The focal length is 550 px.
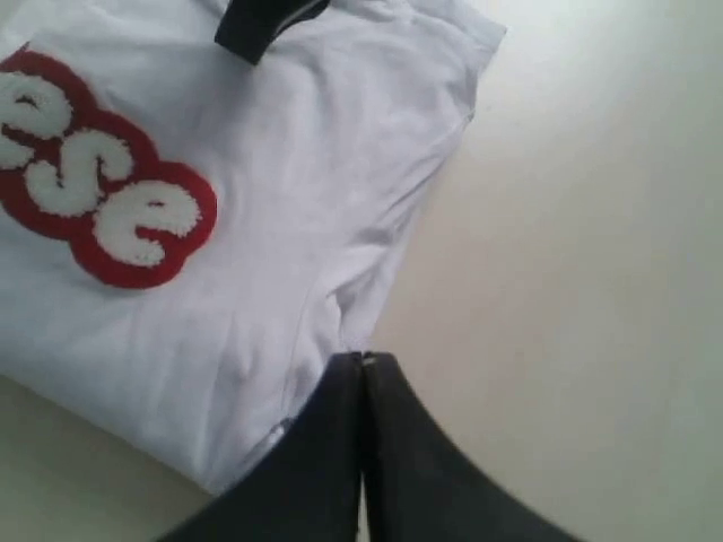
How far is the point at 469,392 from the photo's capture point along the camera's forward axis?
0.29 m

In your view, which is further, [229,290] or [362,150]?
[362,150]

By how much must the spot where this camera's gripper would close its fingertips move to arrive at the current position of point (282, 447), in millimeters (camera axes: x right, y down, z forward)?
(-13, -3, -40)

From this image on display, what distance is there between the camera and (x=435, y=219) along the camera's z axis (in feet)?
1.04

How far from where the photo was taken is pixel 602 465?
28.9 centimetres

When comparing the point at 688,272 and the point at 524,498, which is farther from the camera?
the point at 688,272

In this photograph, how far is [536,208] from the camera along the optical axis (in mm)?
334

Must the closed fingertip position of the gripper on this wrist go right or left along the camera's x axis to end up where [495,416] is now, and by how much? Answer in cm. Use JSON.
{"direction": "right", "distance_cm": 6.8}

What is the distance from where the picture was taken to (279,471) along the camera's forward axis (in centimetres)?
7.3

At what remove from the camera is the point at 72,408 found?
0.775 ft

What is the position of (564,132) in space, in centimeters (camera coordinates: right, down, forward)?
(13.1, -7.3, 35.8)

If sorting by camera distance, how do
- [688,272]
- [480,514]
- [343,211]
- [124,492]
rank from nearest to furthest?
1. [480,514]
2. [124,492]
3. [343,211]
4. [688,272]

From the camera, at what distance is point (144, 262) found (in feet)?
0.83

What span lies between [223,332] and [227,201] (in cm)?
6.6

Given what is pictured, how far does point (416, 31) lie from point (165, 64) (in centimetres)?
14.5

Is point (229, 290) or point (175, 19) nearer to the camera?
point (229, 290)

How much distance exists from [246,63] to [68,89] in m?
0.09

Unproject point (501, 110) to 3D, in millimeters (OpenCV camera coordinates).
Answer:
(90, -86, 353)

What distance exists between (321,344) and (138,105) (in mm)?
148

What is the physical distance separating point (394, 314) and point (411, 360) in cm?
2.5

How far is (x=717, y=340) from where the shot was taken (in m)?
0.33

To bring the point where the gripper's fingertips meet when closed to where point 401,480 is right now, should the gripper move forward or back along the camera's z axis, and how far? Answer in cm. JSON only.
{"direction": "back", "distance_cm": 4.8}

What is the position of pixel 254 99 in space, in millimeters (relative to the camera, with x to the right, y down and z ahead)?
(-56, -78, 299)

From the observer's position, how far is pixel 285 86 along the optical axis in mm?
306

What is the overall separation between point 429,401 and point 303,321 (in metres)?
0.08

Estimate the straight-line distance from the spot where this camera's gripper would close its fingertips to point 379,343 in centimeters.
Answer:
16.9

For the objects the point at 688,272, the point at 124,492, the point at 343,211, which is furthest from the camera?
the point at 688,272
